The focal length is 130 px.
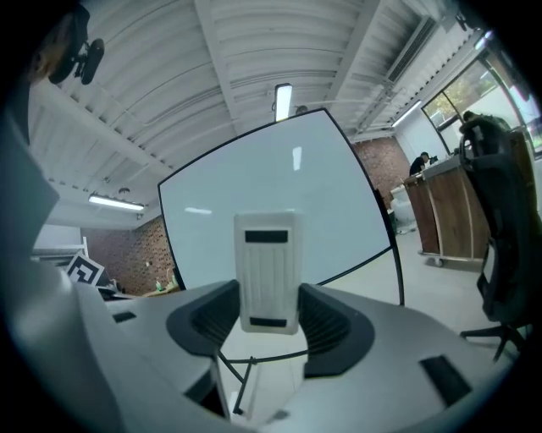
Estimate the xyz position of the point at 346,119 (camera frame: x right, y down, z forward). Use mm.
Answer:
(2042, -2467, 2580)

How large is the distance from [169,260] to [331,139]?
383.7cm

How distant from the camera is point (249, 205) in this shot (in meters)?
0.643

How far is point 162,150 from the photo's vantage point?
1.649m

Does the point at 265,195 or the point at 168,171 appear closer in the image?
the point at 265,195

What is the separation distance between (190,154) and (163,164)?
1.826 feet

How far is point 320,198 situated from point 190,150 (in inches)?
96.22

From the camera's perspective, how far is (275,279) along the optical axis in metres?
0.094

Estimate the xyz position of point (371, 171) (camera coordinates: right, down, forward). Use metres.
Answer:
(2.857, -1.192, 2.899)

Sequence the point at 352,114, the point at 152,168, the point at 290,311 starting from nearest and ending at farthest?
the point at 290,311
the point at 152,168
the point at 352,114

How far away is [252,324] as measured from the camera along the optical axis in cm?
9.6

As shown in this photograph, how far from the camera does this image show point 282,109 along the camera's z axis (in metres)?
1.422

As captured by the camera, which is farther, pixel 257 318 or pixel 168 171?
pixel 168 171

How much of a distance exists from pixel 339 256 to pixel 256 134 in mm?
809

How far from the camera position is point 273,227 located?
0.095 m

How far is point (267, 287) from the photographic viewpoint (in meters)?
0.095

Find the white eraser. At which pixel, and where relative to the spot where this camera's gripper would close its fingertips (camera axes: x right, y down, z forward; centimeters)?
[270, 271], offset (0.9, -0.9, -1.2)

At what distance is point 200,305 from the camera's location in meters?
0.057
